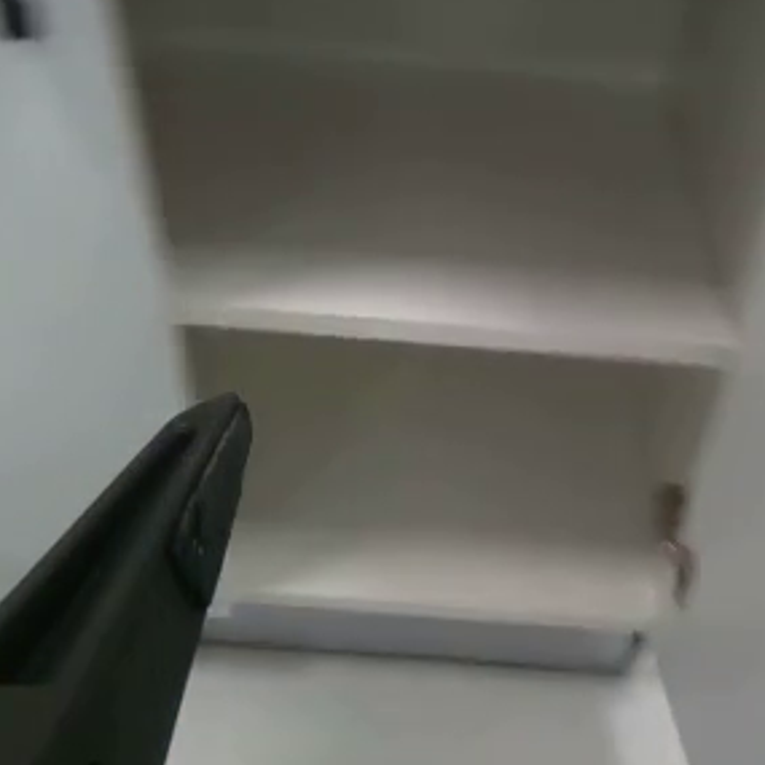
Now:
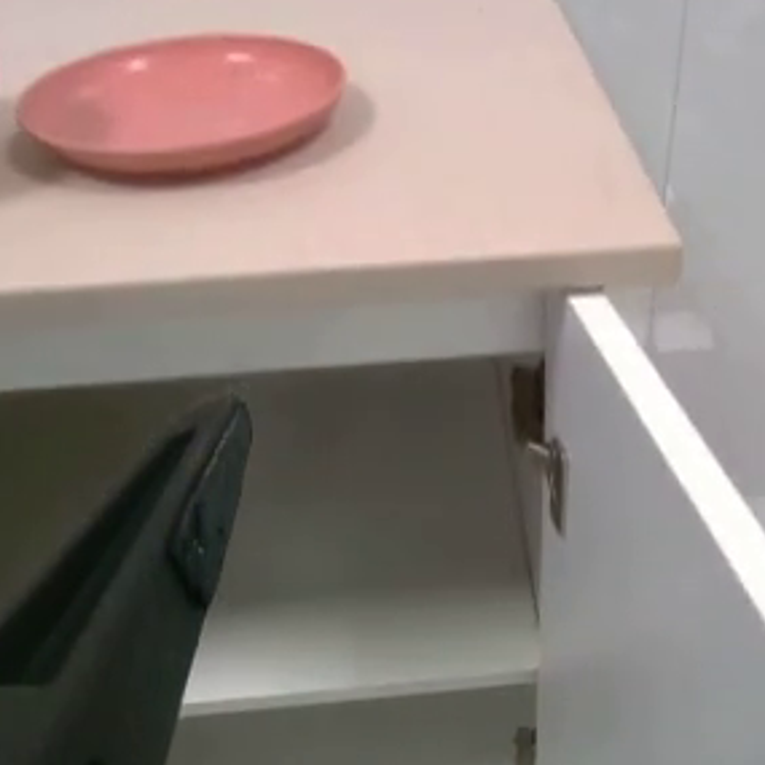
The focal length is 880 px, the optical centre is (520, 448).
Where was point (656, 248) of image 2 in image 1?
out of view
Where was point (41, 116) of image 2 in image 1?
out of view
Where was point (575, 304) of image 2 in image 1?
out of view
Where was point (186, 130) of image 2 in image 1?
out of view
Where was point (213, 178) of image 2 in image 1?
out of view
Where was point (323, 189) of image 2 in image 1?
out of view
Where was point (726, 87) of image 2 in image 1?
out of view
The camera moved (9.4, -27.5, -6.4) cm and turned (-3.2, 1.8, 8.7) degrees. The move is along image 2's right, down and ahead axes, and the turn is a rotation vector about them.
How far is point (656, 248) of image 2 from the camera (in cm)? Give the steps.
Same point in image 1: out of view, so can't triangulate
Estimated depth ≈ 35.6 cm
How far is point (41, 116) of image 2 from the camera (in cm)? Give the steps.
Same point in image 1: out of view, so can't triangulate
Estimated depth ≈ 44.7 cm
